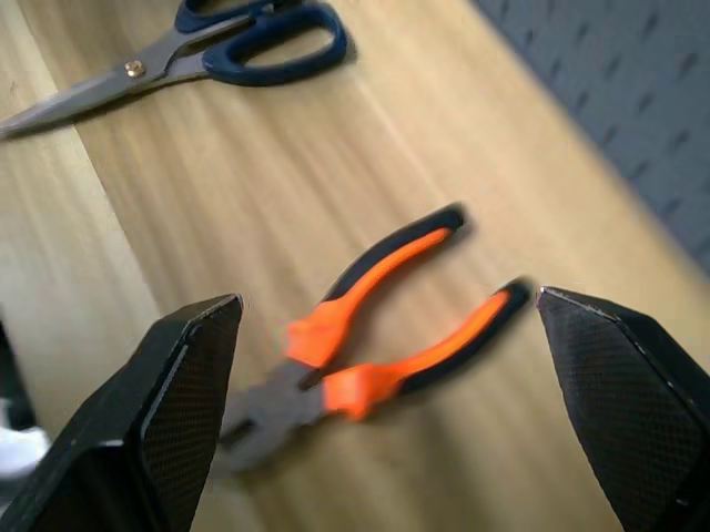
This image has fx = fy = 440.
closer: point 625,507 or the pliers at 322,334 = Point 625,507.
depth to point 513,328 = 19.7cm.
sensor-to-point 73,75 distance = 21.2cm.
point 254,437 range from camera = 15.3cm.
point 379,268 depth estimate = 18.5cm.
